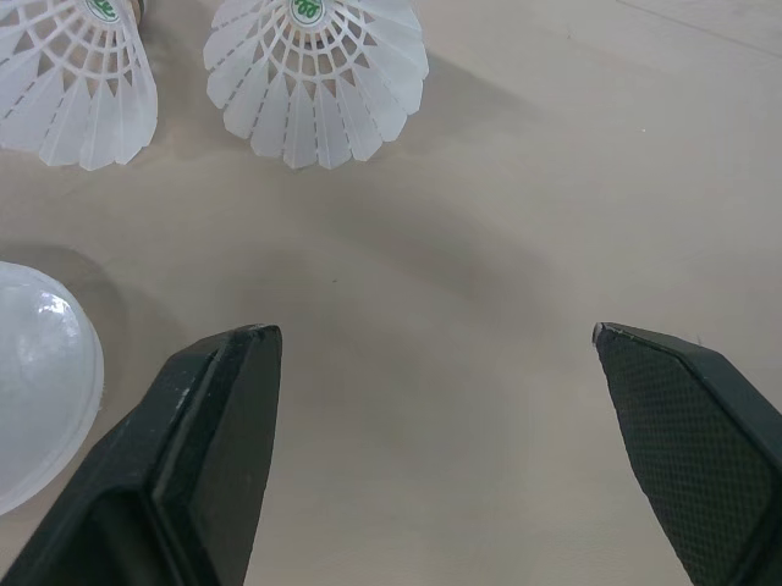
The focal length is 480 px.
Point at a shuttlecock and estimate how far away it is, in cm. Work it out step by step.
Pixel: (315, 73)
Opposite edges: (207, 84), (423, 84)
Size in pixels = 423 - 207 = 216 px
Real size: about 6.9 cm
Depth = focal length * real size / size in pixels = 480 * 6.9 / 216 = 15.3 cm
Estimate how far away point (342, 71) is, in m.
0.159
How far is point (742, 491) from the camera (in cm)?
6.0
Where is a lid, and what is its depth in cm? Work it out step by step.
Pixel: (38, 380)
Opposite edges: (51, 278), (51, 480)
Size in pixels = 480 - 278 = 202 px
Real size: about 4.6 cm
Depth = focal length * real size / size in pixels = 480 * 4.6 / 202 = 10.9 cm
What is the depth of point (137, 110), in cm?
14.5
